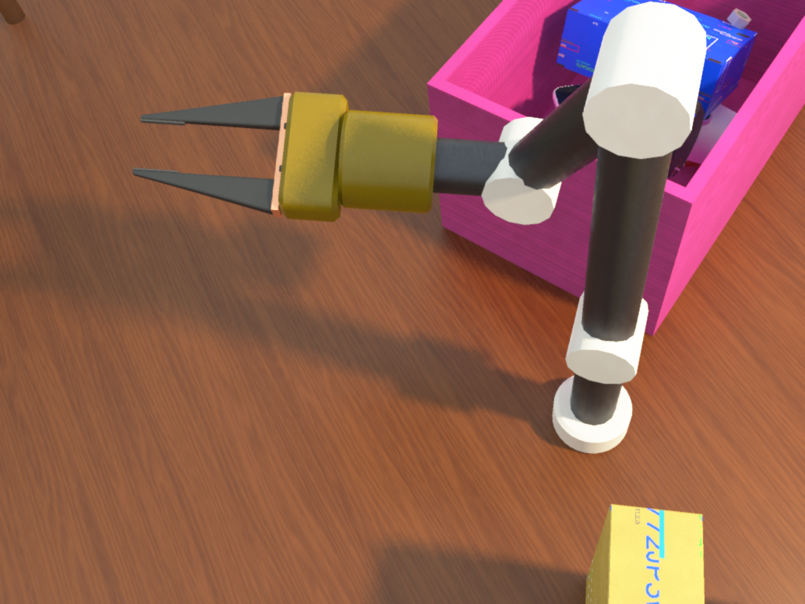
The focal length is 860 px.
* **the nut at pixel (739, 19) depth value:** 86 centimetres
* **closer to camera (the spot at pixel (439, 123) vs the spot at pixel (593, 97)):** the spot at pixel (593, 97)
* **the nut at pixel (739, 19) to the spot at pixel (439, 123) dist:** 32 centimetres
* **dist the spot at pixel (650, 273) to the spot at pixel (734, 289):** 15 centimetres
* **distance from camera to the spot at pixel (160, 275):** 98 centimetres
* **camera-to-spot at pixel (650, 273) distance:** 80 centimetres
